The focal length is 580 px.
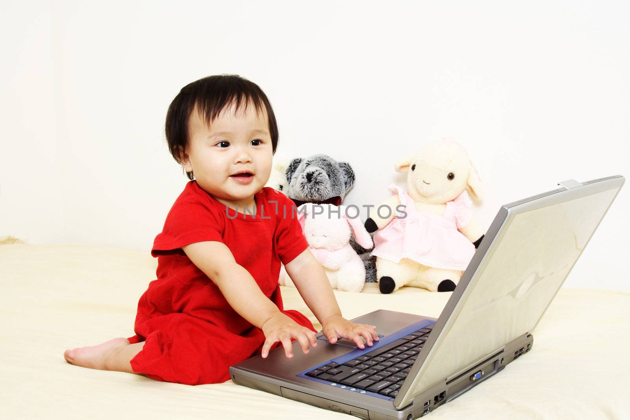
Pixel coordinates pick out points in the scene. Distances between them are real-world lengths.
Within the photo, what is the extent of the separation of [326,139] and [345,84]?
6.9 inches

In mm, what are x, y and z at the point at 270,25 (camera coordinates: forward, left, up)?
(1853, 141, 585)

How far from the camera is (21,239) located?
2197mm

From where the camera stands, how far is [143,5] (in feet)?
6.93

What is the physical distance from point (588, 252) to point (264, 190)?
88 centimetres

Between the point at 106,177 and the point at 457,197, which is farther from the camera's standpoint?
the point at 106,177

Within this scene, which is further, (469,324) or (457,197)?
(457,197)

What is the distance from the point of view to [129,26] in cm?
215

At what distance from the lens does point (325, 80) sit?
177cm

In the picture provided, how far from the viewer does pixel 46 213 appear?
2.37m

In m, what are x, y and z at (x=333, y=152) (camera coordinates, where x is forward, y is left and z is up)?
(1.77, -0.06, 0.17)

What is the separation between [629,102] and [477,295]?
41.0 inches

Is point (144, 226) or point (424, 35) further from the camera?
point (144, 226)

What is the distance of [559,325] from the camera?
104 centimetres

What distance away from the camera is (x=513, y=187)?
153cm

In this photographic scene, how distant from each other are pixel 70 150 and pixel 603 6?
1.96 metres

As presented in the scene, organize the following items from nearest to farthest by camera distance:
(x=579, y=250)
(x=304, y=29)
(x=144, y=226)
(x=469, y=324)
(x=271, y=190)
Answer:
(x=469, y=324) < (x=579, y=250) < (x=271, y=190) < (x=304, y=29) < (x=144, y=226)

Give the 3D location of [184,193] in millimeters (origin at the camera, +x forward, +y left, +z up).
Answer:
(996, 223, 29)

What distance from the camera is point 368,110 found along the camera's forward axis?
1702 millimetres

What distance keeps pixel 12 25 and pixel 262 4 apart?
3.34 ft

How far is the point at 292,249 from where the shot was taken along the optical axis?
1069mm

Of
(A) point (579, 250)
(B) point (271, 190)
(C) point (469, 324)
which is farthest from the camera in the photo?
(B) point (271, 190)

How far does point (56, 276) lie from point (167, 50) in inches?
36.6
